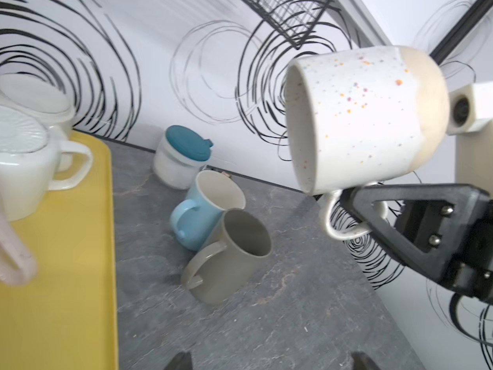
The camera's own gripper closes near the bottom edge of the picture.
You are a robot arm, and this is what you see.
[request] Is the gripper going to be short of the teal-lidded pot @ (x=183, y=161) even after moving 800 mm in the direction it points?
Options: Yes | No
[reply] No
[request] Please report the left/right offset of the white speckled mug @ (x=358, y=115) from the gripper.
Options: right: 53 mm | left: 53 mm
[reply] right: 53 mm
[request] From the wrist camera view, how far is the grey mug @ (x=228, y=259) from the fingertips?
Options: 50 mm | 238 mm | 109 mm | 521 mm
[reply] 238 mm
[request] Say whether the teal-lidded pot @ (x=183, y=161) is left of the gripper.
Options: No | Yes
[reply] Yes
[request] What forward advance puts the fingertips level with the yellow tray @ (x=19, y=361)?
Options: 44 mm | 63 mm | 90 mm
[reply] 90 mm
[request] Along the approach direction, how far is the blue mug @ (x=199, y=214) past the fingertips?
Options: 271 mm | 151 mm | 84 mm | 489 mm
[reply] 271 mm
[request] Please estimate how far the white speckled mug @ (x=358, y=115) lies ahead of the gripper tips along its pointing axis.
Options: 31 mm | 17 mm | 101 mm | 55 mm
[reply] 101 mm
[request] Please say if the yellow tray @ (x=19, y=361) is on the left or right of the tool.
Options: left | right
[reply] left
